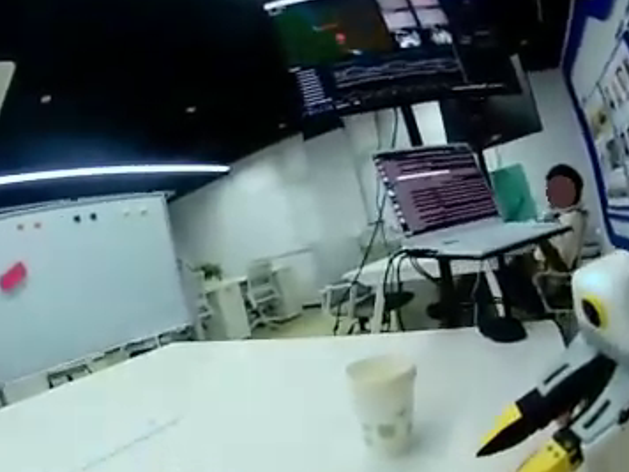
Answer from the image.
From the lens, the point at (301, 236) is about 543 cm away.
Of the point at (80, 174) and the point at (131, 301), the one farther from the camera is the point at (80, 174).
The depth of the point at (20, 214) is 102 cm.
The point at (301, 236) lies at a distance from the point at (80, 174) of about 316 cm.
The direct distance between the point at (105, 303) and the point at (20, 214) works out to 48 cm.
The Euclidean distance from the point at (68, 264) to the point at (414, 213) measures 116 cm.
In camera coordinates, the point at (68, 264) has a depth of 113 cm.
